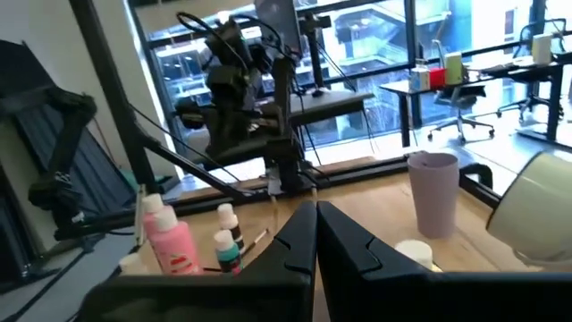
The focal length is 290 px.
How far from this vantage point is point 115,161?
11.265 feet

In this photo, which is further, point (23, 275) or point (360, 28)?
point (360, 28)

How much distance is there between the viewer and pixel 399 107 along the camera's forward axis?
259.4 centimetres

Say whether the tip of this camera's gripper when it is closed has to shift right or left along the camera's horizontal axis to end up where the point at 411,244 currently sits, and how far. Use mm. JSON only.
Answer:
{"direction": "right", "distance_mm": 84}

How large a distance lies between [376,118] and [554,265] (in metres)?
3.513

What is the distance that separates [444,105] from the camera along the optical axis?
3.294 meters

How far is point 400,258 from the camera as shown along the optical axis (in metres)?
0.064

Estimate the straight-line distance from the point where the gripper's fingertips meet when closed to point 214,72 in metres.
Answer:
0.396

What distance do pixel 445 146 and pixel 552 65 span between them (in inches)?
47.85

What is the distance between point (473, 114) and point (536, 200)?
398.7 cm

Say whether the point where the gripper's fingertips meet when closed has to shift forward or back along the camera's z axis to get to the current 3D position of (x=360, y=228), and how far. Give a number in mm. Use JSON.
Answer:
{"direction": "back", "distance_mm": 30}

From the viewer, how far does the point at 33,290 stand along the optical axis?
6.770ft

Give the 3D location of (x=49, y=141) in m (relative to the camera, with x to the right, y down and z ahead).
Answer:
(-2.150, -0.179, 2.534)

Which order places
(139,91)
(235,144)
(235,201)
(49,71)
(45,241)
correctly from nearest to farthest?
(235,144) < (235,201) < (45,241) < (49,71) < (139,91)

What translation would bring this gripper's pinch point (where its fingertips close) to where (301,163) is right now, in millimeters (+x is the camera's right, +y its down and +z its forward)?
(15, -15, 680)

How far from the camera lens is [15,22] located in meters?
2.749

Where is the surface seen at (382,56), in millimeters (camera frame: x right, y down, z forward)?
(1112, -1291, 3546)

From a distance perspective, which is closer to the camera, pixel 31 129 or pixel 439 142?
pixel 31 129

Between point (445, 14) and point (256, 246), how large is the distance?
12.766 feet

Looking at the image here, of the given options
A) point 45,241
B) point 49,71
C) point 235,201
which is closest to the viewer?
point 235,201

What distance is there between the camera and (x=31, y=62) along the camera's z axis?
2.768 metres

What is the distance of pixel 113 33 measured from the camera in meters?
3.317

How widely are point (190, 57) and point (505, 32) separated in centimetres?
383.9

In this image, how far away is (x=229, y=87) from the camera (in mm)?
450

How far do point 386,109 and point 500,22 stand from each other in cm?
166.4

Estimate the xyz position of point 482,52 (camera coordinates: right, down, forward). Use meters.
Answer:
(2.314, -1.337, 3.499)

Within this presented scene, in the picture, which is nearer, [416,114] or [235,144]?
[235,144]
